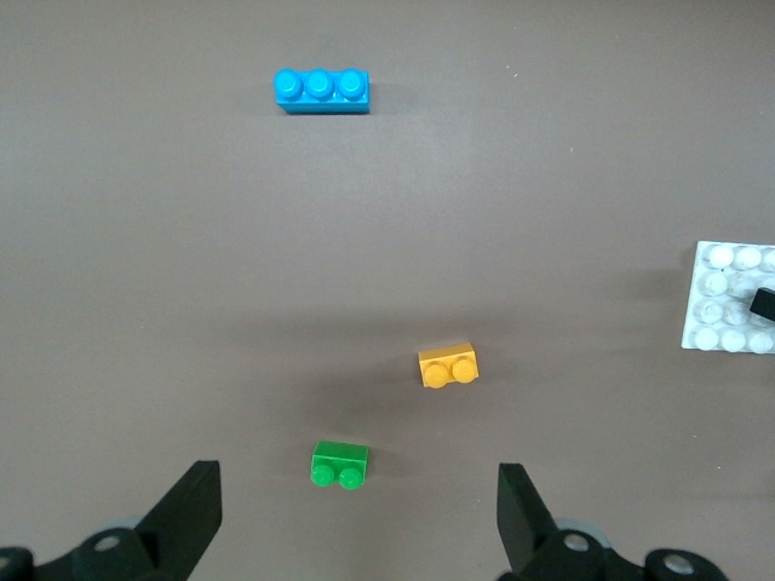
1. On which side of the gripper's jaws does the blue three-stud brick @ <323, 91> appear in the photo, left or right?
left
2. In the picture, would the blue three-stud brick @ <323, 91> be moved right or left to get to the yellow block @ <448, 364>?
right
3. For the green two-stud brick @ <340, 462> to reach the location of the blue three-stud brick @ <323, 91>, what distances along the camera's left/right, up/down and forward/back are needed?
left: 0.9 centimeters, up: 39.6 centimeters and back: 7.3 centimeters
